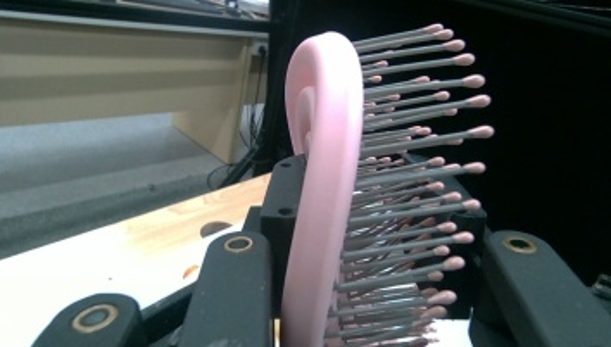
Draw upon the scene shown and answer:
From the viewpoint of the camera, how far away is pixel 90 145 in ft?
6.27

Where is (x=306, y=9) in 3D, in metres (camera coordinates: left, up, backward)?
(-0.004, 0.606, -1.390)

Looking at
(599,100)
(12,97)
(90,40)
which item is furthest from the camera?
(90,40)

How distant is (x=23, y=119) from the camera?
4.209 feet

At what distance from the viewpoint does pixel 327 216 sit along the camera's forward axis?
0.07 meters

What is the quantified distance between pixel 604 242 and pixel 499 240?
1.20 metres

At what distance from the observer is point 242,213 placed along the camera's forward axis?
21.11 inches

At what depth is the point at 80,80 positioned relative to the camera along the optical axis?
1360 millimetres

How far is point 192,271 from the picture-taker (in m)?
0.40

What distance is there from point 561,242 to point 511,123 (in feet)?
1.21

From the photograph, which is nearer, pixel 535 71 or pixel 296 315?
pixel 296 315

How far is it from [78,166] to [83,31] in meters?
0.68

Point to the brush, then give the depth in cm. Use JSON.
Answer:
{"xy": [323, 208], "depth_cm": 6.8}

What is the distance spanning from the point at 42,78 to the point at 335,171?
5.017 ft

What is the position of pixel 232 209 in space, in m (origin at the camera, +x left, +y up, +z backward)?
(0.105, -0.052, -0.539)

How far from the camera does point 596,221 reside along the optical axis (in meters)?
0.98

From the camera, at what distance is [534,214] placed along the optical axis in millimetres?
1070
